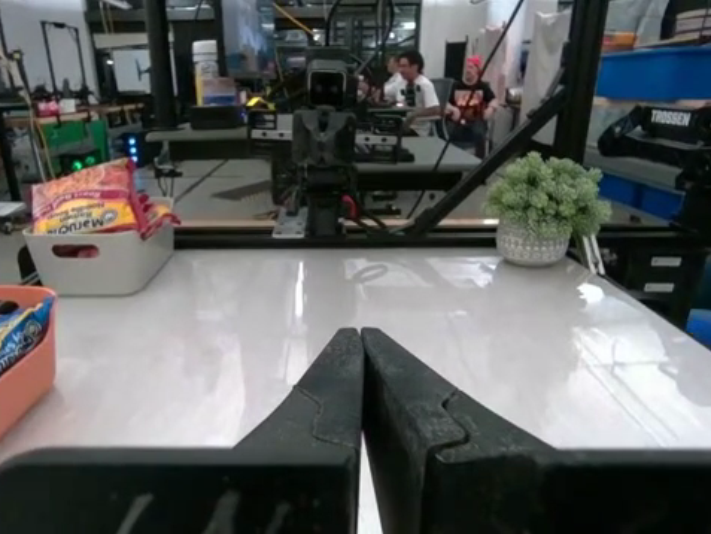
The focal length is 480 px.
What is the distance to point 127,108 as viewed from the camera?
5.079 m

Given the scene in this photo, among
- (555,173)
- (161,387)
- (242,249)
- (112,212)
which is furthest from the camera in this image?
(242,249)

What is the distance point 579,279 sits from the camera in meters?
0.634

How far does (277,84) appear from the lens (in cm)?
59.3

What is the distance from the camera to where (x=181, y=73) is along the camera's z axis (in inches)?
48.00

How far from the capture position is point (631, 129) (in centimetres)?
97.5

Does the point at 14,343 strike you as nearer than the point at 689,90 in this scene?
Yes

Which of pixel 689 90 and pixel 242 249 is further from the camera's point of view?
pixel 689 90

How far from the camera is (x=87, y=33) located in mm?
4499

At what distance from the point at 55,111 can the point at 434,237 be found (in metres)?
4.567

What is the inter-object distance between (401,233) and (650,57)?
2065mm

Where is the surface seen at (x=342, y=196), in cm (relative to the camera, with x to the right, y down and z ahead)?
(-2.3, -11.0, 75.4)

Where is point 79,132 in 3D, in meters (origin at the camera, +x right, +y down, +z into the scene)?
(-2.663, -1.304, 4.442)

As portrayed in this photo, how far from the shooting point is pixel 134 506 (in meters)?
0.035

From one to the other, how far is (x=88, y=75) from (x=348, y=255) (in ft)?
16.596

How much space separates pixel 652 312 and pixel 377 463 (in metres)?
0.560

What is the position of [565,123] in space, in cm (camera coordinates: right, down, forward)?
(29.4, -20.3, 70.5)

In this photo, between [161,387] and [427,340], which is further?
[427,340]

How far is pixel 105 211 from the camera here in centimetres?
54.8

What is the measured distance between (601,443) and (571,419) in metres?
0.027

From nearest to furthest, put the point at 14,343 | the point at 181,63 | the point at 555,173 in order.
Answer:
1. the point at 14,343
2. the point at 555,173
3. the point at 181,63

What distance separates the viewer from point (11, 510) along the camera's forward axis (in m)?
0.034

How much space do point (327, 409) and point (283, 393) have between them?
0.339 metres
